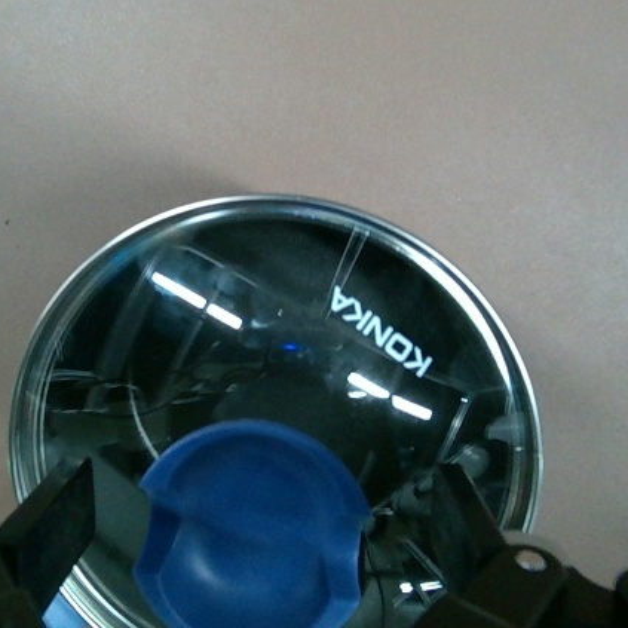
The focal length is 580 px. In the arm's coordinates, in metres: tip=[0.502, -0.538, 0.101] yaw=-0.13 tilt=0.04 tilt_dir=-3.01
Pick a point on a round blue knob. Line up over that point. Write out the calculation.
Round blue knob: at (254, 530)
Spot straight below the gripper: (263, 495)
Offset right in the picture: about -0.001 m
Offset up in the picture: about -0.005 m
Picture right, in the arm's axes = (cos(yaw), sin(yaw)) = (cos(-0.13), sin(-0.13)) = (0.992, -0.130)
Picture up, in the arm's axes = (-sin(yaw), cos(yaw)) = (0.130, 0.992)
Move = offset right * picture right + offset up * picture up = -0.001 * (0.992, -0.130) + (-0.005) * (0.130, 0.992) = (-0.002, -0.005) m
Goal = tip + move = (0.502, -0.538) + (-0.002, -0.005) = (0.500, -0.543) m
Distance to move = sqrt((-0.002)^2 + (-0.005)^2) = 0.005 m
Lined up before the move (within 0.02 m)? 0.005 < 0.02, so yes
